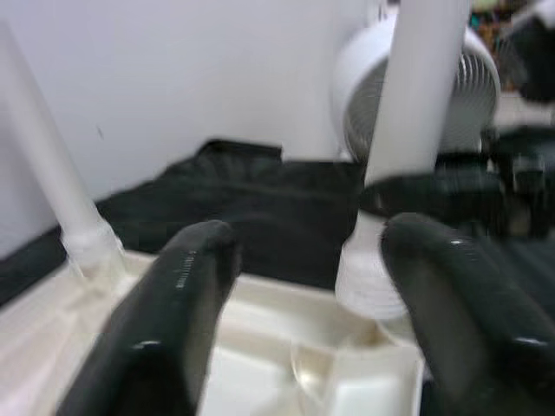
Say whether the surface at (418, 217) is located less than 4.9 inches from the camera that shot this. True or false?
true
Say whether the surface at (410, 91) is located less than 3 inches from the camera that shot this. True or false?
false
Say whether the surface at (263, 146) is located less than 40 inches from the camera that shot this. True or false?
true
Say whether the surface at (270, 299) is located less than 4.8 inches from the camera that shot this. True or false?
false
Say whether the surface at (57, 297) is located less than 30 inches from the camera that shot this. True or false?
true
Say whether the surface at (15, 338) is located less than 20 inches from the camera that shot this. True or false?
true
